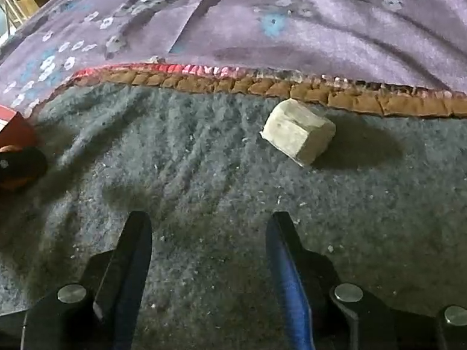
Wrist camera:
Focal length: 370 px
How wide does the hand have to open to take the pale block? 3.3cm
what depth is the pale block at 16.9cm
